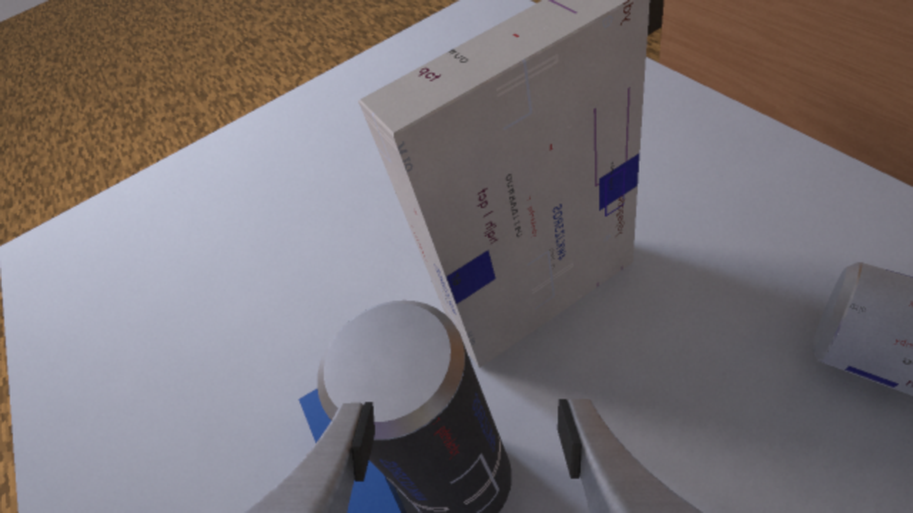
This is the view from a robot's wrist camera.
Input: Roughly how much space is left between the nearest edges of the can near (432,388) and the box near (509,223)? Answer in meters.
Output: 0.037
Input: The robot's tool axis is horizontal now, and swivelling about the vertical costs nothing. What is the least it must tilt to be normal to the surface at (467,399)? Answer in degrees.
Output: 0
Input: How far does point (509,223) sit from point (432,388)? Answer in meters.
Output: 0.105
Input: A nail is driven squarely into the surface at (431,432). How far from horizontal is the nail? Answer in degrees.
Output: 0
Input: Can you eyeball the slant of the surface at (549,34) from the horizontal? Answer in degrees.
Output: 1
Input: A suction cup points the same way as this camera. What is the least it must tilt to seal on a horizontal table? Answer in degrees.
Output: 40
